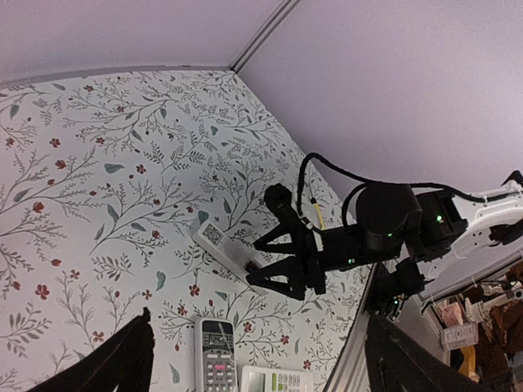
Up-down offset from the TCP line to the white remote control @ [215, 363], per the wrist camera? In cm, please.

Down: 22.9 centimetres

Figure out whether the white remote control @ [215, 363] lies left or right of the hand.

Left

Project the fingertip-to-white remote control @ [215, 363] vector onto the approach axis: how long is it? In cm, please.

About 11.5 centimetres

